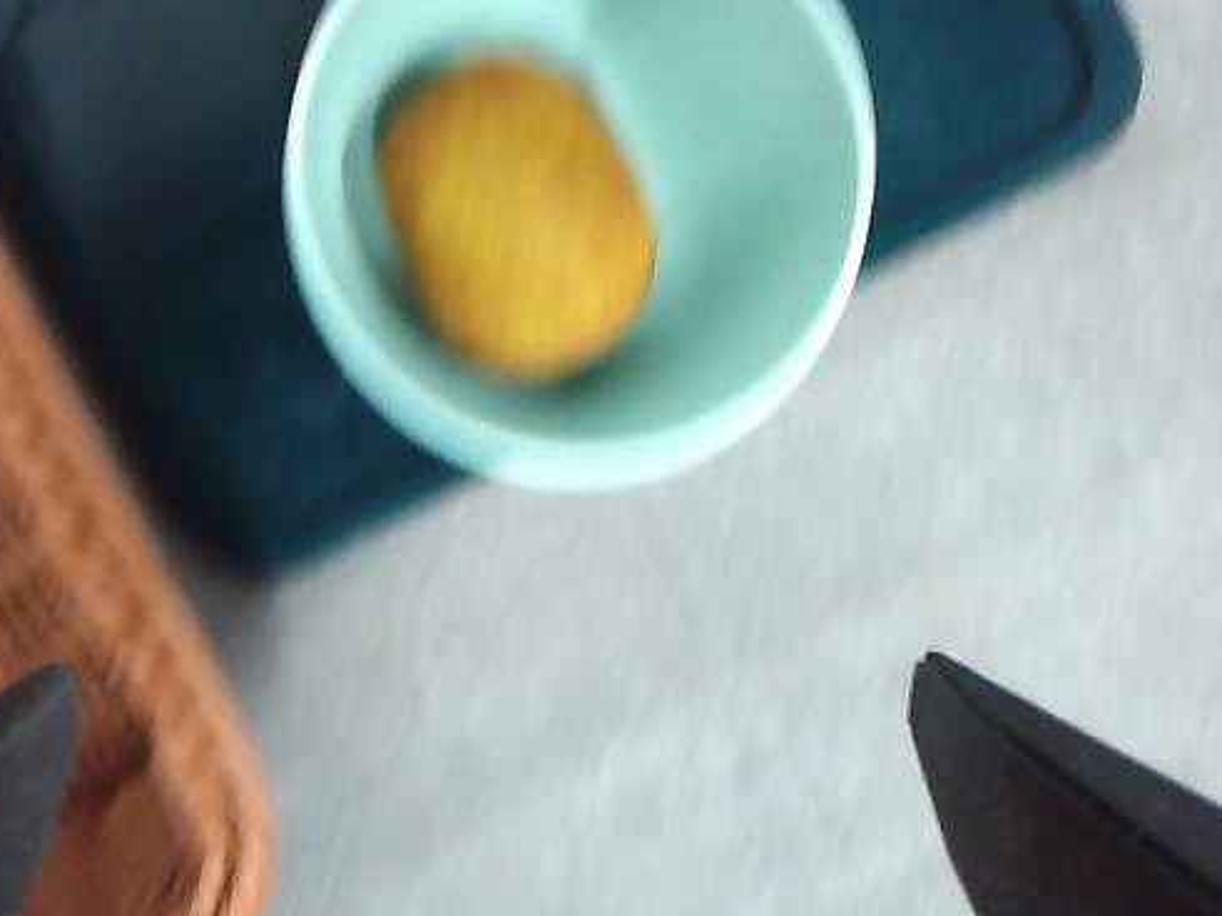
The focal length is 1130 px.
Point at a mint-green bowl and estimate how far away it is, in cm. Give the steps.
Pixel: (755, 70)
Opposite edges: (289, 117), (868, 214)
Size in pixels = √((868 − 289)² + (214 − 117)²) = 587 px
Real size ≈ 12.2 cm
Distance from the camera = focal length × real size / size in pixels = 1130 × 12.2 / 587 = 23.5 cm
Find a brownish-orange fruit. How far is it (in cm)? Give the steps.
Pixel: (518, 217)
Opposite edges: (462, 66), (576, 369)
Size in pixels = √((576 − 462)² + (369 − 66)²) = 324 px
Real size ≈ 7.2 cm
Distance from the camera = focal length × real size / size in pixels = 1130 × 7.2 / 324 = 25.1 cm
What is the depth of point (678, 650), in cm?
29.6
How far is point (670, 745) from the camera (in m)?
0.297
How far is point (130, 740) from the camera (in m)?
0.280
